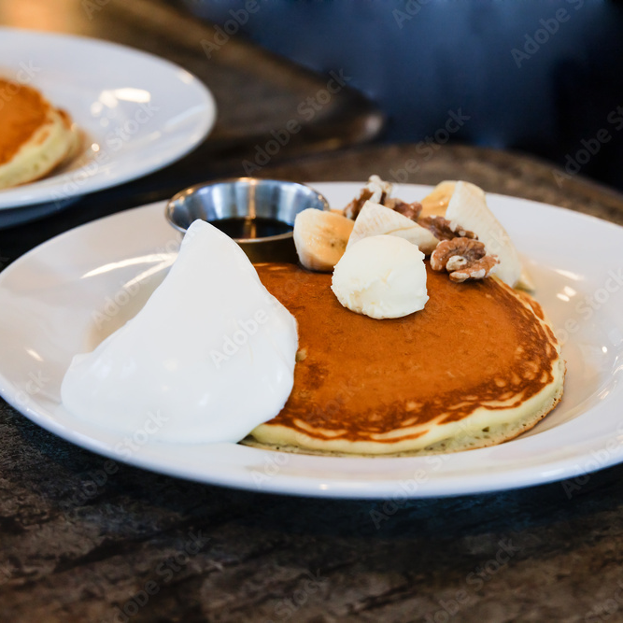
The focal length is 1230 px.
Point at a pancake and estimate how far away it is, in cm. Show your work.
Pixel: (411, 370)
Edges: (296, 375), (562, 364)
Apparent size = sqrt((562 - 296)^2 + (375 - 364)^2) = 266 px
True size ≈ 8.9 cm
Depth = focal length * true size / apparent size = 1230 * 8.9 / 266 = 41.2 cm
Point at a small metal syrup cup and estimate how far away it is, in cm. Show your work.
Pixel: (247, 209)
Edges: (169, 202), (326, 209)
Apparent size = sqrt((326 - 169)^2 + (209 - 202)^2) = 157 px
True size ≈ 6.6 cm
Depth = focal length * true size / apparent size = 1230 * 6.6 / 157 = 51.7 cm
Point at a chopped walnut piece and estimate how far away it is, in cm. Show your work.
Pixel: (463, 259)
Edges: (431, 255), (499, 262)
Apparent size = sqrt((499 - 431)^2 + (262 - 255)^2) = 68 px
True size ≈ 2.5 cm
Depth = focal length * true size / apparent size = 1230 * 2.5 / 68 = 45.2 cm
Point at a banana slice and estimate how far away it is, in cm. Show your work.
Pixel: (485, 229)
Edges: (455, 185), (518, 279)
Apparent size = sqrt((518 - 455)^2 + (279 - 185)^2) = 113 px
True size ≈ 4.4 cm
Depth = focal length * true size / apparent size = 1230 * 4.4 / 113 = 47.9 cm
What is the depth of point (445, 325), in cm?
42.4
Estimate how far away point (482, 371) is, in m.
0.413
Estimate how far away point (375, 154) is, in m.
0.648
